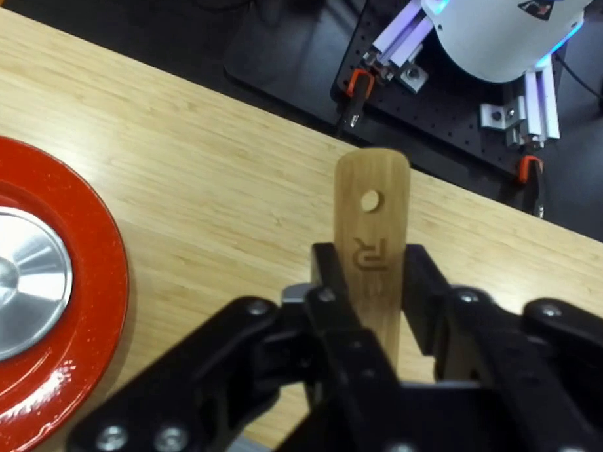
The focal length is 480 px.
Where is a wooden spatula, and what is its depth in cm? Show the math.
Pixel: (371, 171)
Opposite edges: (338, 256), (403, 258)
Apparent span = sqrt((403 - 338)^2 + (258 - 256)^2) = 65 px
True span: about 2.2 cm
Distance = focal length * true span / apparent span = 480 * 2.2 / 65 = 16.2 cm
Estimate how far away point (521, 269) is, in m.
0.498
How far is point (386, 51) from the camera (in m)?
0.595
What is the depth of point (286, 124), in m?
0.482
